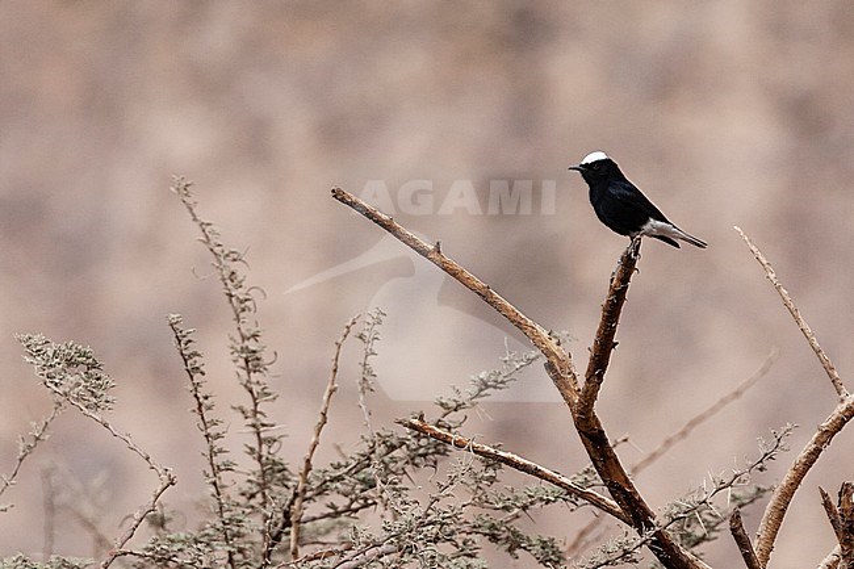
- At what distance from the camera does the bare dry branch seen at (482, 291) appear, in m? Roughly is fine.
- approx. 1.76 m
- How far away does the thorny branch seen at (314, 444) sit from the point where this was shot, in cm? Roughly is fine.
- approx. 196 cm
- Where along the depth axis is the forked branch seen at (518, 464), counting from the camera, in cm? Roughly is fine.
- approx. 175 cm
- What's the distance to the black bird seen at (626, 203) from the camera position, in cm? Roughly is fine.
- approx. 187 cm
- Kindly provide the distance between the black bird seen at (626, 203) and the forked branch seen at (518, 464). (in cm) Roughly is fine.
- approx. 34 cm
